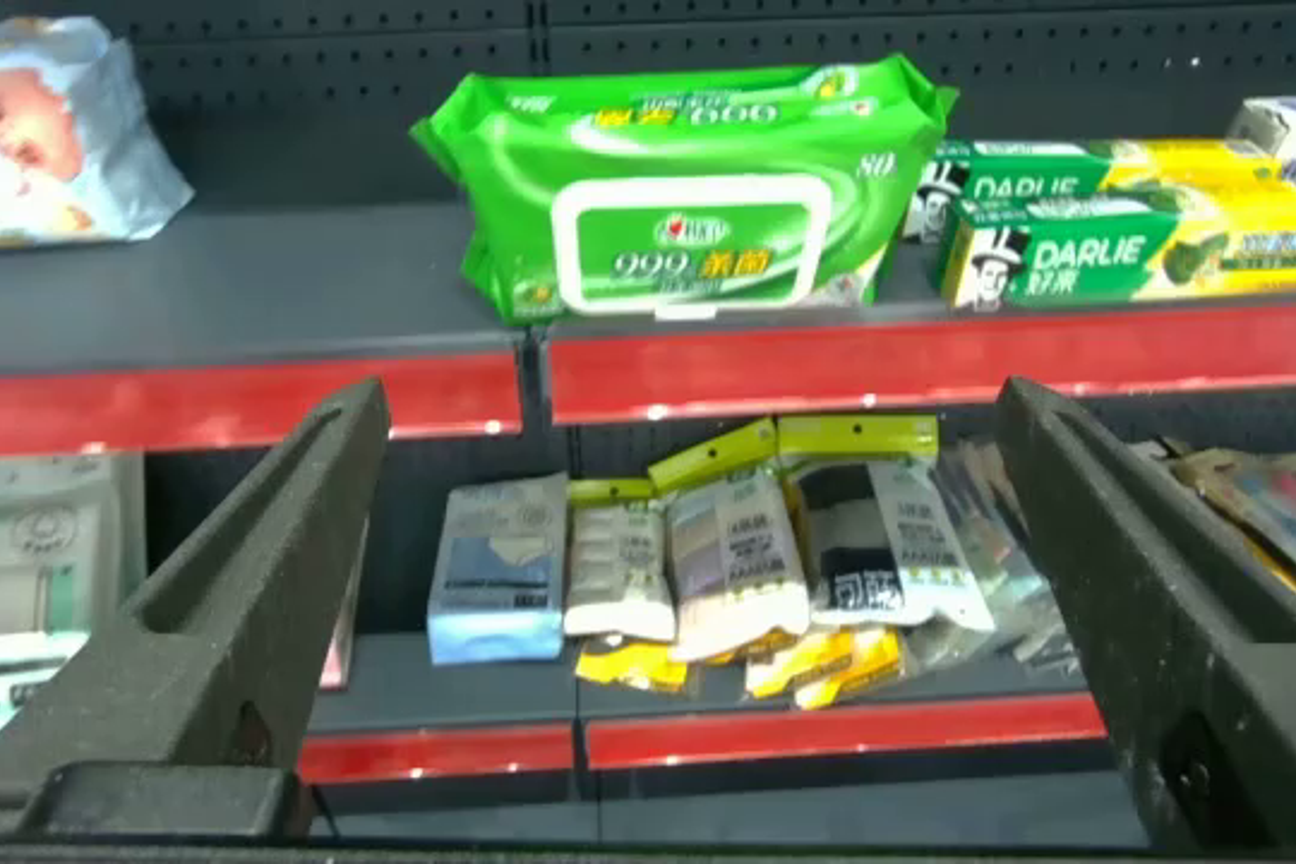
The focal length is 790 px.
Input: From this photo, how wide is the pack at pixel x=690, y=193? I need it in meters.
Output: 0.106 m
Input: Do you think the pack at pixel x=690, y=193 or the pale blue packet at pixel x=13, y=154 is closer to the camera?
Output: The pack
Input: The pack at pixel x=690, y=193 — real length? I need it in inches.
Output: 7.3 in
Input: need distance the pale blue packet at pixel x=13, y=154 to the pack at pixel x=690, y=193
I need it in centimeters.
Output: 38.7 cm
